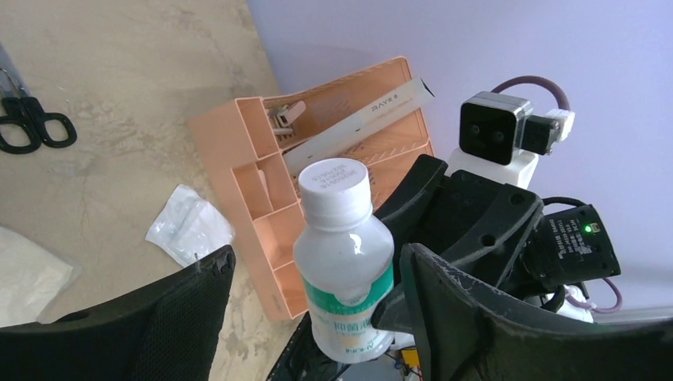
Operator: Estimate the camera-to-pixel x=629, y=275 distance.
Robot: The camera is 70.7 cm from pixel x=629, y=275.
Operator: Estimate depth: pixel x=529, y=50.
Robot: Estimated at 62.4 cm.
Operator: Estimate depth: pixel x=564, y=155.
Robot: I'd estimate 67.0 cm.
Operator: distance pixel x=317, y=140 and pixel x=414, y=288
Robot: About 38.6 cm.
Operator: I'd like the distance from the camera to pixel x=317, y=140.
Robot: It's 50.3 cm away.
